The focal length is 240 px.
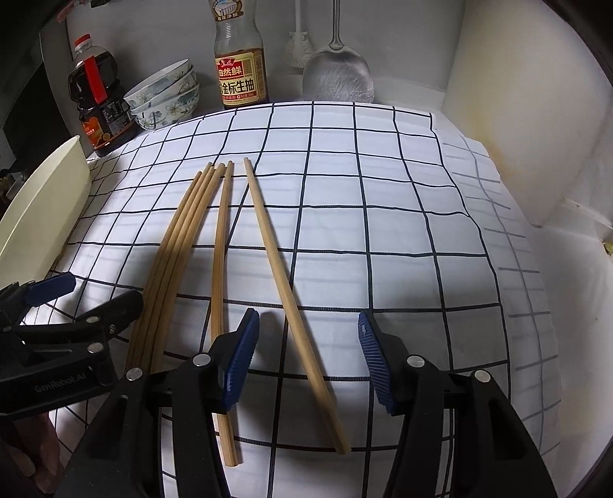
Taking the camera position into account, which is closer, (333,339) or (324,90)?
(333,339)

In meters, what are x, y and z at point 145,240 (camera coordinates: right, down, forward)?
(-0.135, -0.017, 0.162)

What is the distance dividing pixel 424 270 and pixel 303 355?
0.301 feet

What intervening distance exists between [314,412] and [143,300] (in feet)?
0.42

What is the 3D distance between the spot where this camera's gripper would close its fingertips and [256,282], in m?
0.04

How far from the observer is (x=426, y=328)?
0.12 metres

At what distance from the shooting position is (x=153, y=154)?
231 millimetres

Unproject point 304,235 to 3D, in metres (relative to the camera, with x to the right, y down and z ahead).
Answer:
(-0.003, -0.018, 0.159)

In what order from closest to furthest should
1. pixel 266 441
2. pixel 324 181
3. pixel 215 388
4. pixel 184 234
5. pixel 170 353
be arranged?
pixel 215 388 < pixel 266 441 < pixel 170 353 < pixel 184 234 < pixel 324 181

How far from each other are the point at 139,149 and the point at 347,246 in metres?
0.31

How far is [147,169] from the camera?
0.22 metres

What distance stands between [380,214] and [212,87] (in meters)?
0.36

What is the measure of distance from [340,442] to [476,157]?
298 millimetres

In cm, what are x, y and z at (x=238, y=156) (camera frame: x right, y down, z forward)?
(-7.0, -10.5, 21.4)

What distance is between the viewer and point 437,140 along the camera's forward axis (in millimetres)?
210

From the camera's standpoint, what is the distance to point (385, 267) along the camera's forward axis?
0.14 meters

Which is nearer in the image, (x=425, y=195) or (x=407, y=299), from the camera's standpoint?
(x=407, y=299)

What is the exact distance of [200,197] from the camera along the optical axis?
0.18 meters

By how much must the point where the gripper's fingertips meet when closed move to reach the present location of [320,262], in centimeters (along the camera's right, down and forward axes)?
(0.7, -3.6, 1.8)

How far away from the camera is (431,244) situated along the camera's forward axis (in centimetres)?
14.9

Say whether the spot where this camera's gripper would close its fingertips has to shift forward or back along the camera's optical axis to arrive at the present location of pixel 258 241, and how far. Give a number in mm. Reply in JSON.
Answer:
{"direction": "forward", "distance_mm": 29}

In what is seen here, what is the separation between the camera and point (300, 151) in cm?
21.3

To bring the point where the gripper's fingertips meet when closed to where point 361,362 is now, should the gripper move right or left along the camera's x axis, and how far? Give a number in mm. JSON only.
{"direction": "right", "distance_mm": 27}

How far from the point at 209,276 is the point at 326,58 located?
28.2 centimetres

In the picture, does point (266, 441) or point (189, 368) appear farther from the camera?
point (266, 441)

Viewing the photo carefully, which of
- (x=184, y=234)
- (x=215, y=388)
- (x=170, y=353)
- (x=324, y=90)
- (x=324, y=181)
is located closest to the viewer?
(x=215, y=388)

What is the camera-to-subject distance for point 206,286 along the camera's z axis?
140mm
